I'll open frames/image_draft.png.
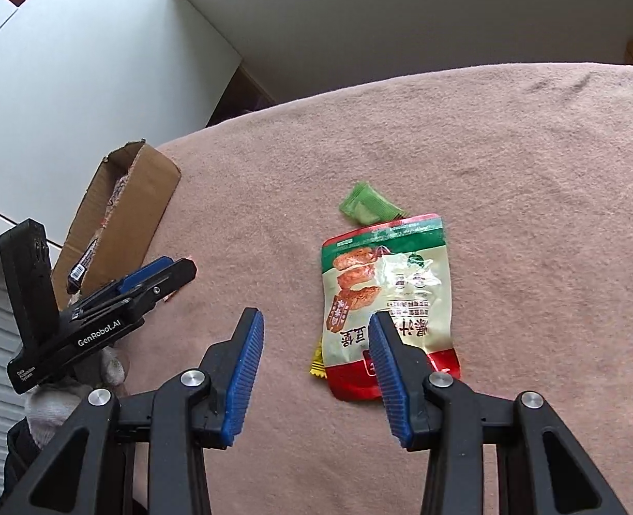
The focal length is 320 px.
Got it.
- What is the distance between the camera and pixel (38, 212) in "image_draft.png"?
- Roughly 0.367 meters
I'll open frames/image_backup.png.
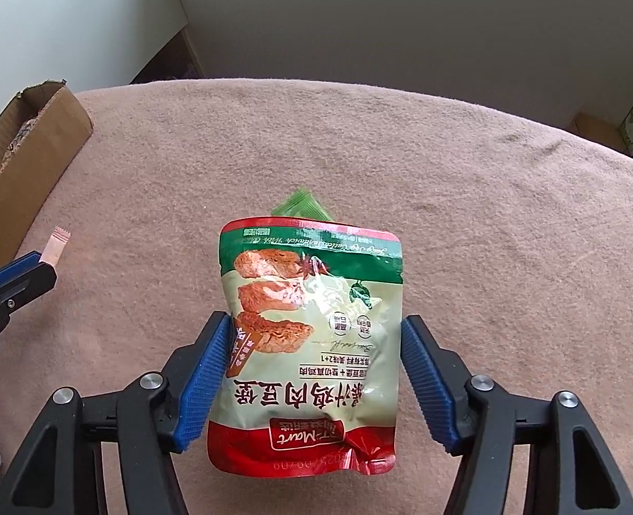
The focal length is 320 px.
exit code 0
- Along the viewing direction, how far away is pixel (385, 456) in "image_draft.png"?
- Roughly 0.139 meters
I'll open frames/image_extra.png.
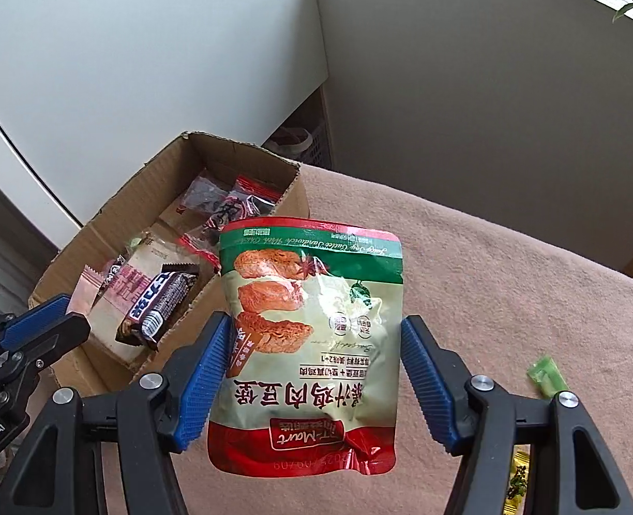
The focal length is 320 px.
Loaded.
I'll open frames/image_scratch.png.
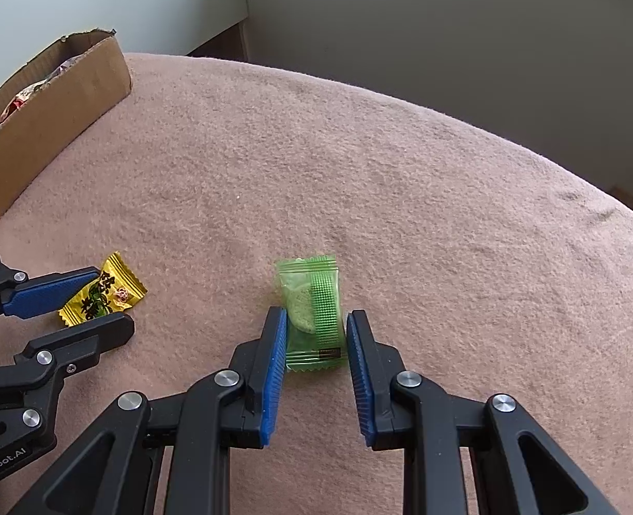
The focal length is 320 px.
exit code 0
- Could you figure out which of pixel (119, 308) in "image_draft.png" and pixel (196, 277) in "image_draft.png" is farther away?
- Pixel (196, 277) in "image_draft.png"
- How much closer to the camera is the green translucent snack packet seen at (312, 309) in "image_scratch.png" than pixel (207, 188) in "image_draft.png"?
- 0.178 meters
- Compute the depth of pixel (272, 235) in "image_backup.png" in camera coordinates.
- Roughly 0.122 meters
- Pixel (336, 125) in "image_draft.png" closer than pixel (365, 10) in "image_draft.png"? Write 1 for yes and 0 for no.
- 1
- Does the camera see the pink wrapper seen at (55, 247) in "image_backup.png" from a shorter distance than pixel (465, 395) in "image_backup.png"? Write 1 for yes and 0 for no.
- 0
